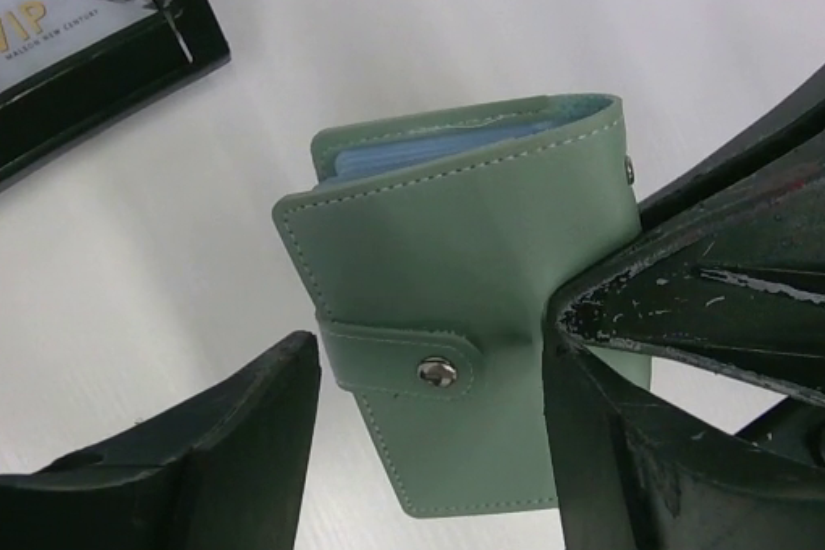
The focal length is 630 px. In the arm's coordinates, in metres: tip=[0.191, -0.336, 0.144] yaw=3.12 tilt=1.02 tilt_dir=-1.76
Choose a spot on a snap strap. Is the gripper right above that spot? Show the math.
Snap strap: at (384, 361)
Spot straight below the gripper: (427, 346)
Error right in the picture ≈ -0.009 m
Error up in the picture ≈ -0.004 m
Picture right, in the arm's axes = (cos(yaw), sin(yaw)) = (cos(3.12), sin(3.12)) = (-1.000, 0.022)
Picture up, in the arm's axes = (-sin(yaw), cos(yaw)) = (-0.022, -1.000)
Move = error right · picture right + error up · picture up = -0.009 · (-1.000, 0.022) + (-0.004) · (-0.022, -1.000) = (0.009, 0.004) m
New position = tip + move = (0.191, -0.336) + (0.009, 0.004) = (0.200, -0.332) m
Distance to move = √(0.009² + 0.004²) = 0.010 m
Lined up (within 0.02 m)? 0.010 < 0.02, so yes
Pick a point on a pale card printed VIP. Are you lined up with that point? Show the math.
Pale card printed VIP: at (12, 13)
Spot straight below the gripper: (427, 346)
Error right in the picture ≈ -0.137 m
Error up in the picture ≈ 0.127 m
Picture right, in the arm's axes = (cos(yaw), sin(yaw)) = (cos(3.12), sin(3.12)) = (-1.000, 0.022)
Picture up, in the arm's axes = (-sin(yaw), cos(yaw)) = (-0.022, -1.000)
Move = error right · picture right + error up · picture up = -0.137 · (-1.000, 0.022) + 0.127 · (-0.022, -1.000) = (0.134, -0.130) m
New position = tip + move = (0.191, -0.336) + (0.134, -0.130) = (0.325, -0.466) m
Distance to move = √(0.134² + (-0.130)²) = 0.187 m
Lined up (within 0.02 m)? 0.187 ≥ 0.02, so no
